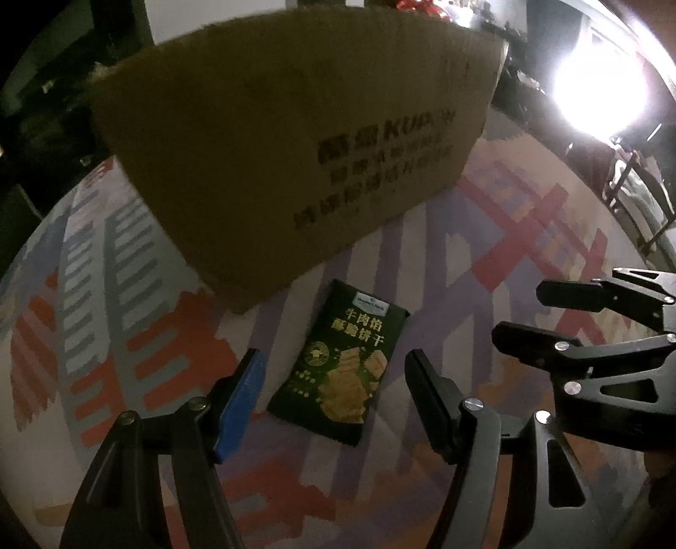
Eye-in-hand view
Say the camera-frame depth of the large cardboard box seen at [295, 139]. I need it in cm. Around 8.3 centimetres.
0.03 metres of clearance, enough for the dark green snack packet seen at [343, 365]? No.
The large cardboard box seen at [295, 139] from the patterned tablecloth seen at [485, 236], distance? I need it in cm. Roughly 17.7 centimetres in a straight line.
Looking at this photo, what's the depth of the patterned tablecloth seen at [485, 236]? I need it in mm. Roughly 190 millimetres from the viewpoint.
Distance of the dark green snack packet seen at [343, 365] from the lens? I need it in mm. Depth: 134 millimetres.
